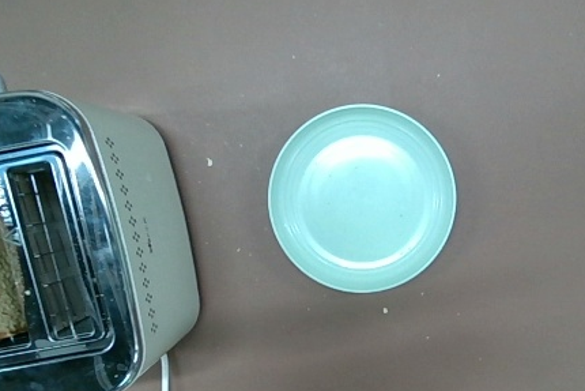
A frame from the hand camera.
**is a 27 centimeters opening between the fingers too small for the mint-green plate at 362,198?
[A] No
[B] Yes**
[A]

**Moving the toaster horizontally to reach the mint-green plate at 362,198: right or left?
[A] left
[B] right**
[B]

